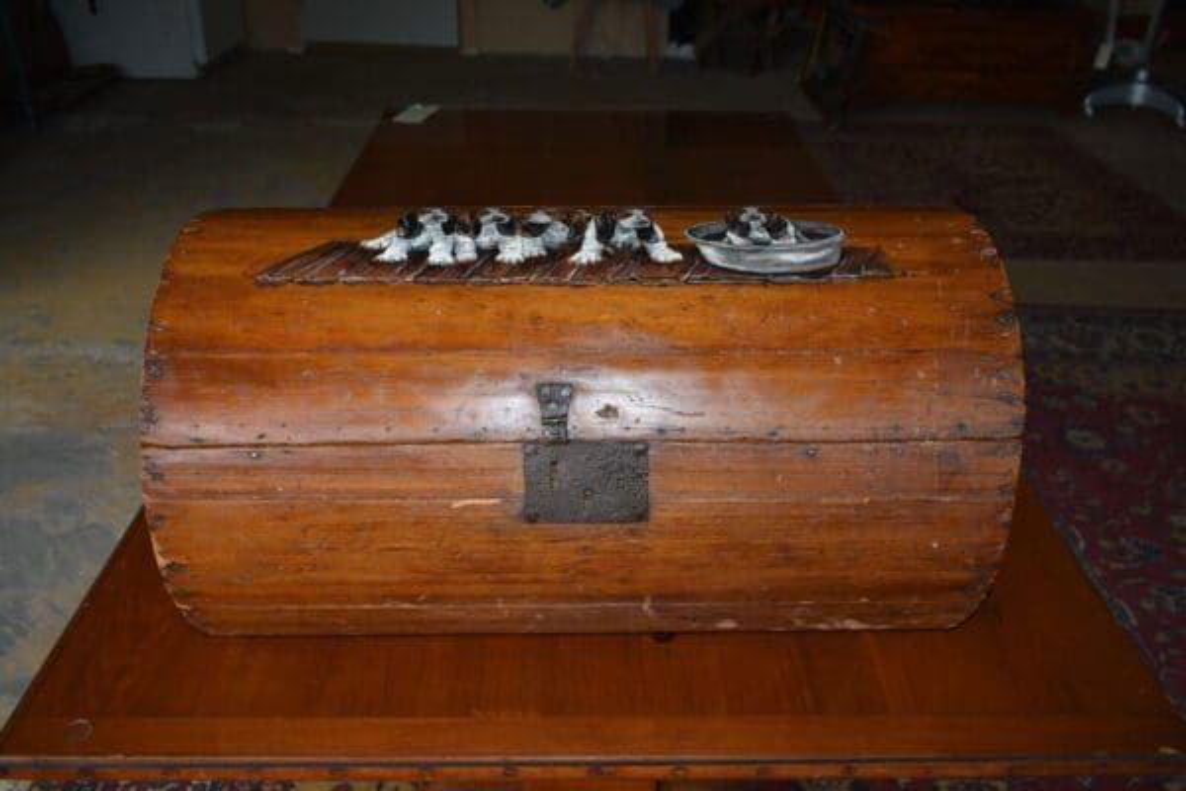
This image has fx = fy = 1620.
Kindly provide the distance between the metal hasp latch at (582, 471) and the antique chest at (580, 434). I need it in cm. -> About 3.4 cm.
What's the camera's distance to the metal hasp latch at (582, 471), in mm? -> About 1433 mm.
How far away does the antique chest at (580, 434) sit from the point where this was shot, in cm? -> About 142.8 cm.
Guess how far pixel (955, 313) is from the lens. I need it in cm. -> About 146.6 cm.
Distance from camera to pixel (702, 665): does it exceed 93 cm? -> Yes.
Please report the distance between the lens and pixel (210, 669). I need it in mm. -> About 1471 mm.
